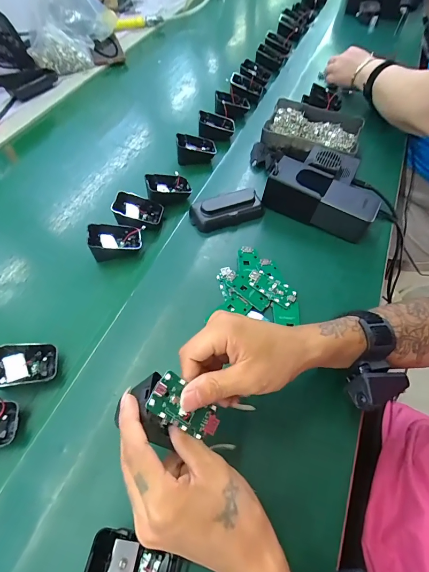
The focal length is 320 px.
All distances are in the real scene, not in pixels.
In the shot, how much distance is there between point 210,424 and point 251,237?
28.5cm

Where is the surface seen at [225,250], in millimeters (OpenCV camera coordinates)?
(16, -51, 452)

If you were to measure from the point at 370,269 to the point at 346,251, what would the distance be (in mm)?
41

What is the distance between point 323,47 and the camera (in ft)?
2.783

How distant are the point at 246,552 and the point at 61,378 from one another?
0.862ft

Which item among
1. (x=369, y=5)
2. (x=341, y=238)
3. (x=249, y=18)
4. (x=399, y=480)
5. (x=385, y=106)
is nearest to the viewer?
(x=399, y=480)

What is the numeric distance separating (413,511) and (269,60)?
874mm

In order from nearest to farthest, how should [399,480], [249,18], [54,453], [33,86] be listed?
1. [54,453]
2. [399,480]
3. [33,86]
4. [249,18]

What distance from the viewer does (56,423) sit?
1.054ft

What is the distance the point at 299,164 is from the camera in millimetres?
467

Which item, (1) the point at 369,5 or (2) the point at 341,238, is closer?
(2) the point at 341,238

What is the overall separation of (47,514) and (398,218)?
1.926ft

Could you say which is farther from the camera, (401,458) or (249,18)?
(249,18)

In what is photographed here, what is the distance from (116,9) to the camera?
92.9 centimetres

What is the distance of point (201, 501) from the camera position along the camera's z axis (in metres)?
0.210

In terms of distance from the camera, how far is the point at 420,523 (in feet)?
1.068

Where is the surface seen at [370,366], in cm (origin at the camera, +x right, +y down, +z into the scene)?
(15.3, 7.9, 30.9)

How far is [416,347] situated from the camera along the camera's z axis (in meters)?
0.327

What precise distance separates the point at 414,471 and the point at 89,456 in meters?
0.372

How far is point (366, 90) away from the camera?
23.92 inches

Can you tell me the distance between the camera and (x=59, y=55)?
2.378ft

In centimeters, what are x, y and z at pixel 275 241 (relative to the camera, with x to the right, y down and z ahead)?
(9.0, -6.6, 46.4)

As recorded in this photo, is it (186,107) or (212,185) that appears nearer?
(212,185)
